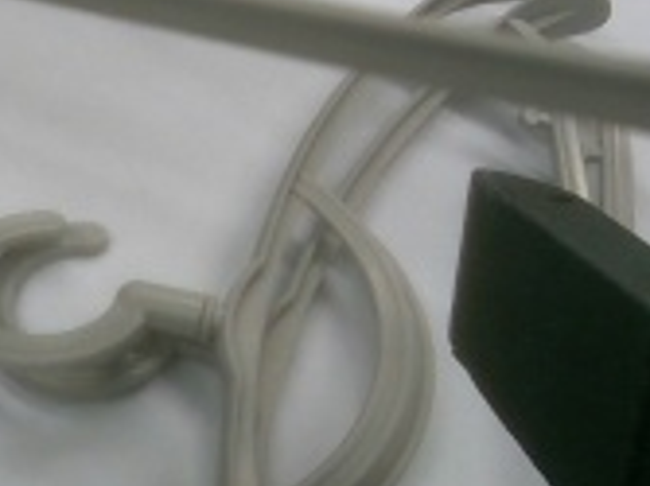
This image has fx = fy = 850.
Question: depth of the spot at pixel (410, 289)
Answer: 26.9 centimeters or so.

Question: Work out how far the spot at pixel (504, 5) is from the camera's viewpoint.
Answer: It's about 40.2 centimeters away.

Question: Which object, the spot at pixel (539, 297) or the spot at pixel (40, 414), has more distance to the camera?
Answer: The spot at pixel (40, 414) lies farther out.

